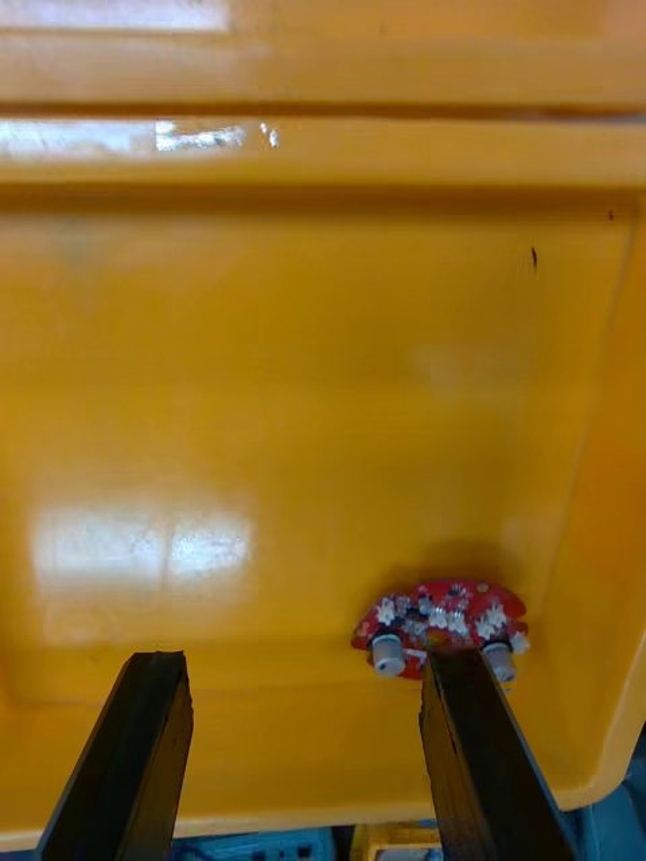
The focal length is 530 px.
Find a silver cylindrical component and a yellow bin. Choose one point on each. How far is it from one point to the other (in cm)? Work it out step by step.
Silver cylindrical component: at (386, 653), depth ≈ 27.5 cm
Yellow bin: at (248, 332), depth ≈ 22.0 cm
Gap across the image ≈ 17.1 cm
Depth gap = 27.5 - 22.0 = 5.5 cm
Straight-line distance = √(gap across the image² + depth gap²) = √(17.1² + 5.5²) = 18.0 cm
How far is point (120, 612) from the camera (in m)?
0.275
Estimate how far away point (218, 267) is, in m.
0.209
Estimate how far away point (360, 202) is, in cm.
20.3
